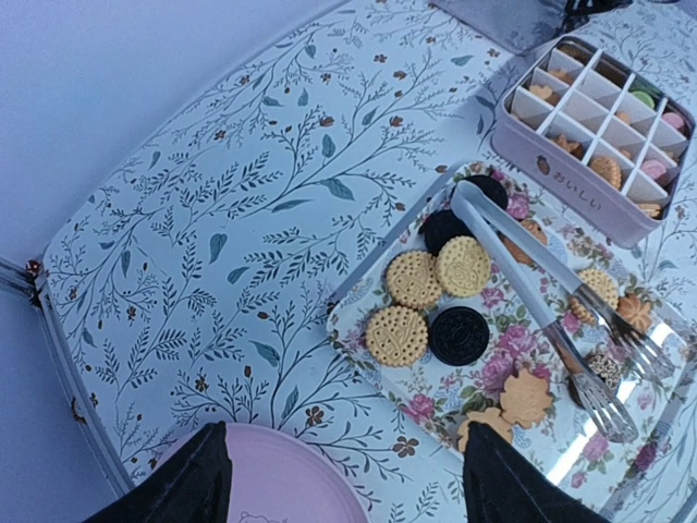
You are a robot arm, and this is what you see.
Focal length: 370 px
Q1. Work out how much the end effector should move sideways and vertically to point at the pale pink divided box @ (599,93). Give it in inches.
A1. Centering the claw on the pale pink divided box means moving it 10.5 in right and 4.4 in up.

Q2. how far ahead along the gripper direction is the round pink plate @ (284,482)
Give it in inches.
A2. Looking down the gripper's axis, the fingertips are behind the round pink plate by 3.6 in.

Q3. Quick one: lateral offset from the jaws to the round pink plate in inches?
A3. To be in line with the round pink plate, the fingertips should slide 1.9 in left.

Q4. Give the horizontal offset in the image from the fingertips to the floral tray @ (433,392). Give it in inches.
A4. The lateral move that lines the hand up with the floral tray is 2.6 in right.

Q5. How far should the end effector advance along its axis to be level with the pale pink divided box in inches?
A5. Ignoring sideways offset, the pale pink divided box is ahead of the fingertips along the gripper's axis by 11.3 in.

Q6. Report the round pink plate's offset above or below the gripper's aim line in the tool frame. Give it in inches.
A6. On the wrist cam picture, the round pink plate is away from where the fingers aim, vertically, by 7.2 in down.

